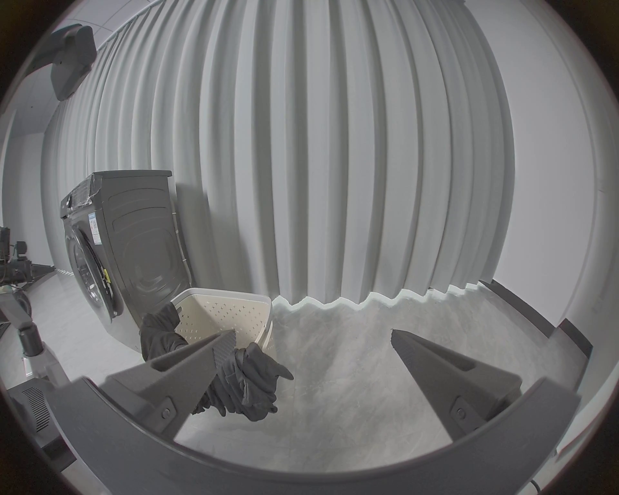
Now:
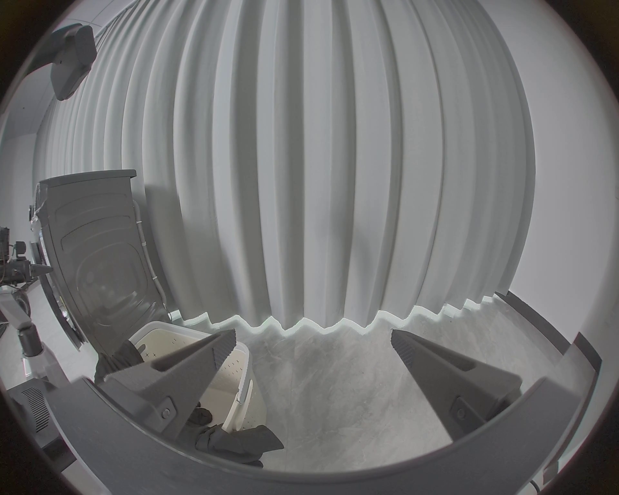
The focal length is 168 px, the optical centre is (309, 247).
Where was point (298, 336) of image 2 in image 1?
[302, 311]
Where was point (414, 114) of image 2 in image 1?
[396, 128]
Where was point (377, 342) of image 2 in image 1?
[369, 316]
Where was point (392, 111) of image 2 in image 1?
[377, 128]
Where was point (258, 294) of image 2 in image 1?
[270, 274]
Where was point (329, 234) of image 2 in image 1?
[327, 224]
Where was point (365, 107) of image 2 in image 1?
[355, 125]
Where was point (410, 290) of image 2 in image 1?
[396, 272]
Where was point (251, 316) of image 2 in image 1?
[264, 294]
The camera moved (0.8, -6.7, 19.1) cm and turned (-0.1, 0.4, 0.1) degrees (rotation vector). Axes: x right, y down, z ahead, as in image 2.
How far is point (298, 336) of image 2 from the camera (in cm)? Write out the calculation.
In image 1: (302, 311)
Lens distortion: too large to triangulate
Estimated depth: about 78.8 cm
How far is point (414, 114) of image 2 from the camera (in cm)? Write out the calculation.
In image 1: (396, 128)
Lens distortion: too large to triangulate
Estimated depth: about 51.8 cm
